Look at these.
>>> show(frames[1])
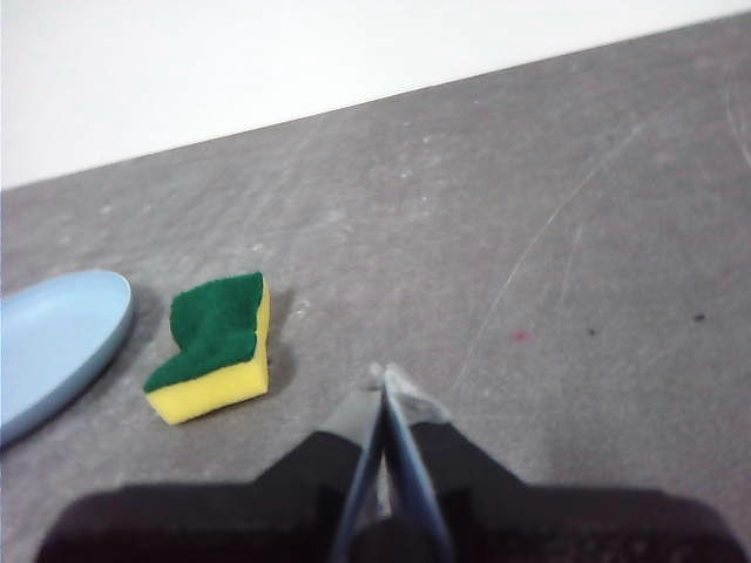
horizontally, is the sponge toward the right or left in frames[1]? left
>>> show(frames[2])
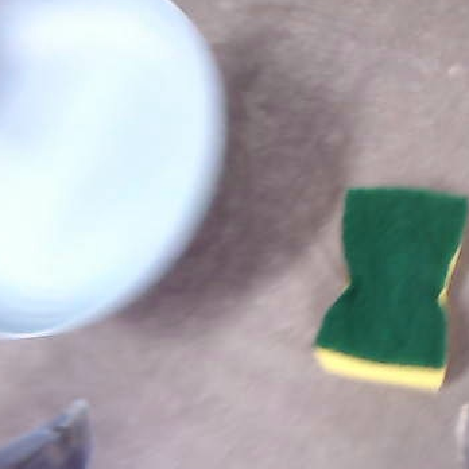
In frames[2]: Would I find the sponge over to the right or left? right
